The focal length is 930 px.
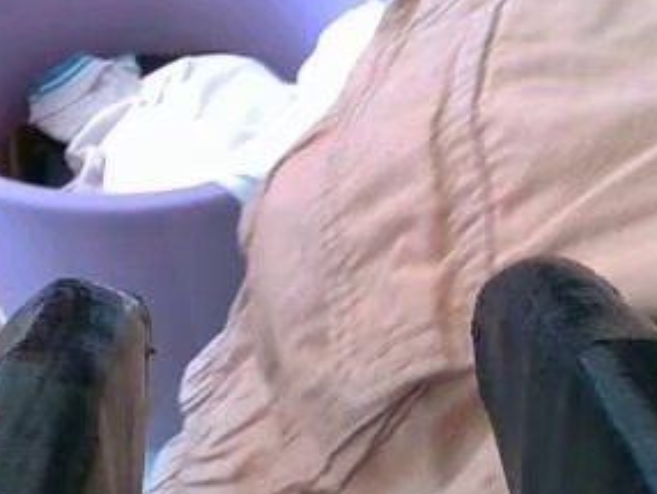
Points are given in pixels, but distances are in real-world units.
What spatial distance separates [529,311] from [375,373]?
83mm

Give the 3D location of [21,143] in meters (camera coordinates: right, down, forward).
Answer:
(-0.227, -0.077, 0.673)

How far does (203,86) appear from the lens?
59.1 centimetres

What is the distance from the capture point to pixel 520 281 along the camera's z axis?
0.097m

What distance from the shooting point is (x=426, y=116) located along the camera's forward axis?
19.4cm

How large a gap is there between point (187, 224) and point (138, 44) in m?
0.288

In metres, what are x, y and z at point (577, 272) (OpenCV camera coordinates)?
(0.025, 0.002, 0.095)

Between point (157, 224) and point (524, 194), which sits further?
point (157, 224)

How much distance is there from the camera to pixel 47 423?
66mm

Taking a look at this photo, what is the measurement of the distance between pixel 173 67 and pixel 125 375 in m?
0.541

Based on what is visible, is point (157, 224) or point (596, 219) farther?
point (157, 224)

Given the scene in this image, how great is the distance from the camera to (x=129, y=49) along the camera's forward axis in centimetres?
72.4

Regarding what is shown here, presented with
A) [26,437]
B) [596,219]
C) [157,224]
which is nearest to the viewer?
[26,437]

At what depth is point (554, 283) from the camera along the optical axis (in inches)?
3.64

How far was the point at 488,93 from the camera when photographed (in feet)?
0.603

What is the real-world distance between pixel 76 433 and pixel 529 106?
12.7 cm

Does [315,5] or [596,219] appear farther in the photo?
[315,5]

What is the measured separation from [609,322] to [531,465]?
0.015 meters

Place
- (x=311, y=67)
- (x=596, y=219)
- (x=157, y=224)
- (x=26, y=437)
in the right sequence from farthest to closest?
(x=311, y=67), (x=157, y=224), (x=596, y=219), (x=26, y=437)

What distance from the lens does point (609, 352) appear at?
7.7cm

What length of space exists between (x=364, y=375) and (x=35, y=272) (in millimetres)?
413

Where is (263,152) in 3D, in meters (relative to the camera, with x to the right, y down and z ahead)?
(-0.037, -0.054, 0.526)

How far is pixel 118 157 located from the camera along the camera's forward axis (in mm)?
567
